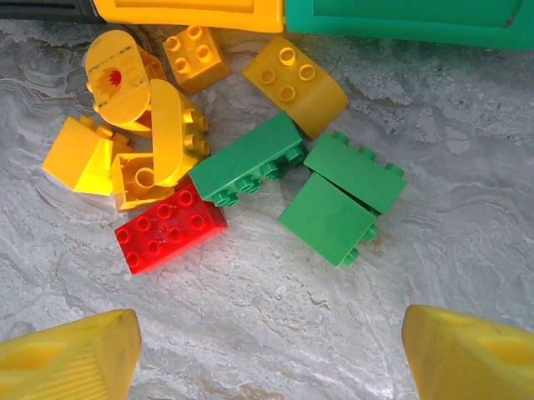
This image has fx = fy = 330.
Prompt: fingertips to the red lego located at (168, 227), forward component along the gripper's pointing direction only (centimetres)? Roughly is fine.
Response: 10 cm.

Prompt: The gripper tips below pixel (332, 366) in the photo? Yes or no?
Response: No.

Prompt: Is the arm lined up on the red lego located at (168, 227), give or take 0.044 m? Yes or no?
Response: No.

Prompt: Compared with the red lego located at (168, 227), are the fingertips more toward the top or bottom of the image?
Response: Bottom.

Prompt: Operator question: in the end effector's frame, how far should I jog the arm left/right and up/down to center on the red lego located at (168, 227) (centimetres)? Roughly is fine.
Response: Left: 6 cm, down: 3 cm.

